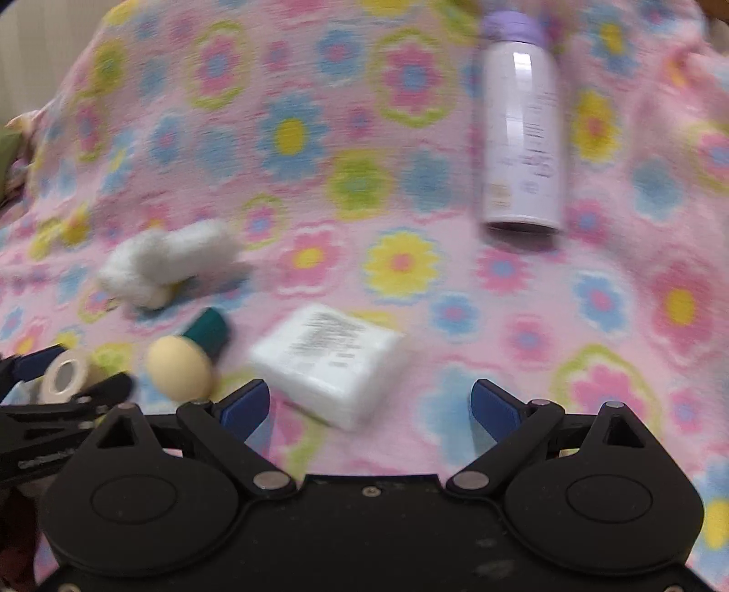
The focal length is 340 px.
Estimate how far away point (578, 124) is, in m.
0.21
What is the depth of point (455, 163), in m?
0.25
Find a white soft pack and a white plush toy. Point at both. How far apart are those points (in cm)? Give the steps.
White soft pack: pixel (332, 362), depth ≈ 14.3 cm
White plush toy: pixel (140, 272), depth ≈ 19.0 cm
Offset in the image plane ≈ 14.6 cm
Depth offset = 19.0 - 14.3 = 4.7 cm
Distance = sqrt(offset in the image plane^2 + depth offset^2) = sqrt(14.6^2 + 4.7^2) = 15.3 cm
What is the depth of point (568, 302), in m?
0.19
